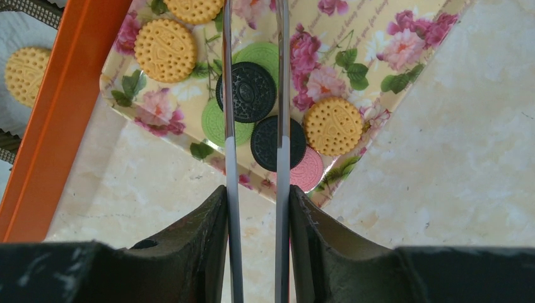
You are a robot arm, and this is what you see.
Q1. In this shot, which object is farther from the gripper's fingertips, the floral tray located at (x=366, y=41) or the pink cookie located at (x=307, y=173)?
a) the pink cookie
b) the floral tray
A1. b

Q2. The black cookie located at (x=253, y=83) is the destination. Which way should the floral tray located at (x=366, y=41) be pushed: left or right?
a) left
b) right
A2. a

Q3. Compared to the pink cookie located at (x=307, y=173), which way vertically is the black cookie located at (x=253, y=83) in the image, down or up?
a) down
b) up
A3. b

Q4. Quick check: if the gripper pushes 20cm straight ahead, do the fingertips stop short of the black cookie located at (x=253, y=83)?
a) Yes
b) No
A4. b

